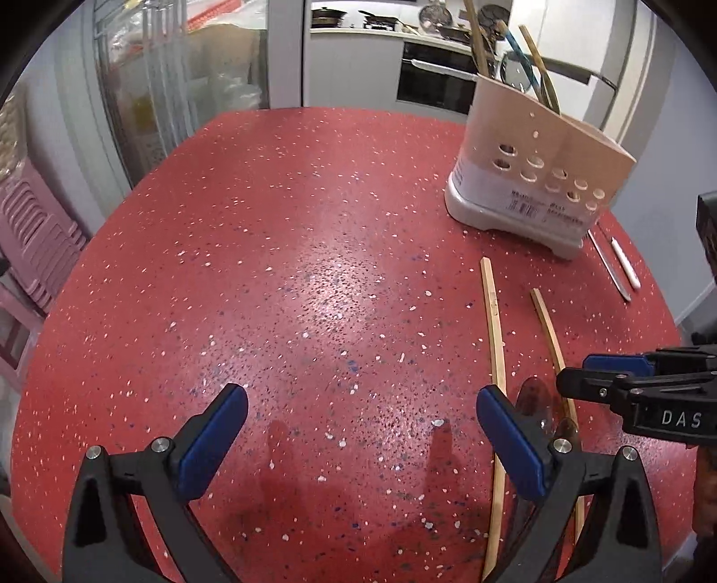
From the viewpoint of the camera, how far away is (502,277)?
0.166 meters

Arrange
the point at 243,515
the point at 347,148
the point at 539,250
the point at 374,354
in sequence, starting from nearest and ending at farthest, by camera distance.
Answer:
the point at 243,515, the point at 374,354, the point at 539,250, the point at 347,148

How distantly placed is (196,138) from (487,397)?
1.504 feet

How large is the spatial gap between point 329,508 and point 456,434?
6.3 cm

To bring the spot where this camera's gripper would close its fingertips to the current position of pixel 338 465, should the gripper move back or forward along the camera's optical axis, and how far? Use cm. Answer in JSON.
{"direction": "back", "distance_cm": 3.1}

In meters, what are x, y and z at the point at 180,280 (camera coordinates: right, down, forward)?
(-0.115, -0.017, 0.148)

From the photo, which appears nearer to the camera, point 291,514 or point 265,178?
point 291,514

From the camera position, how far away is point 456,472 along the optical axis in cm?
9.9

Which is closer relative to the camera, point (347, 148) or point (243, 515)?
point (243, 515)

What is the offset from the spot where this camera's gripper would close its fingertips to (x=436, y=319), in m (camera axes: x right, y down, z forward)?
(0.040, -0.028, 0.012)

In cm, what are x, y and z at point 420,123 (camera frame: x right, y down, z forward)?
(8.8, -27.5, 34.5)

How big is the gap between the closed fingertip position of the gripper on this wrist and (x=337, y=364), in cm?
1.5

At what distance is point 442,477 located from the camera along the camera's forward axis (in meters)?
0.097

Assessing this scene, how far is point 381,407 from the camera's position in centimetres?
11.5

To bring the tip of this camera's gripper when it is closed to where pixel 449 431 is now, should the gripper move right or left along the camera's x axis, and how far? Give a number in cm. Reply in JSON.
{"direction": "right", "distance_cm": 3.9}

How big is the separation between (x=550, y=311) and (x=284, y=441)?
0.568 ft

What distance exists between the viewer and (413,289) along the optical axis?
0.506 feet

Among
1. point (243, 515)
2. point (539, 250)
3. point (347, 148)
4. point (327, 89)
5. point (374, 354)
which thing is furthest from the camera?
point (327, 89)

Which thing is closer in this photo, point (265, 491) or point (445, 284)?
point (265, 491)

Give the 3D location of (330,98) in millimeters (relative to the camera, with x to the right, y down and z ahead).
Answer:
(-215, -1439, 1509)

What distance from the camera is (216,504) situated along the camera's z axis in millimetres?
82

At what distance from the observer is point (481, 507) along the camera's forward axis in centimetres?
8.8

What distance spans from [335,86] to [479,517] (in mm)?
2090

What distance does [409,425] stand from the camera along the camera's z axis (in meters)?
0.111

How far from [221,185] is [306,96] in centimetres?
39.4

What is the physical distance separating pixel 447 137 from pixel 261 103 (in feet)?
1.421

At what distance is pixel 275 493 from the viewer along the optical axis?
9.0cm
